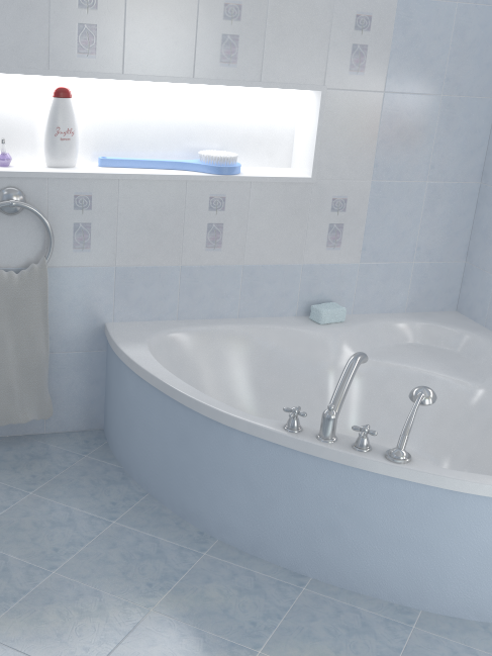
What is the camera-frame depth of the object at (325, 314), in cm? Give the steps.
Edges: (309, 315), (346, 310)
Physical span parallel to the image plane ≈ 14.8 cm
Span in pixels = √((346 − 309)² + (315 − 310)²) = 37 px
Focal length ≈ 900 px
Depth = focal length × physical span / span in pixels = 900 × 14.8 / 37 = 360.0 cm
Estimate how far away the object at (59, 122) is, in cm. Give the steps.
Edges: (61, 86), (61, 168)
Physical span parallel to the image plane ≈ 28.7 cm
Span in pixels = 168 − 86 = 82 px
Depth = focal length × physical span / span in pixels = 900 × 28.7 / 82 = 315.0 cm
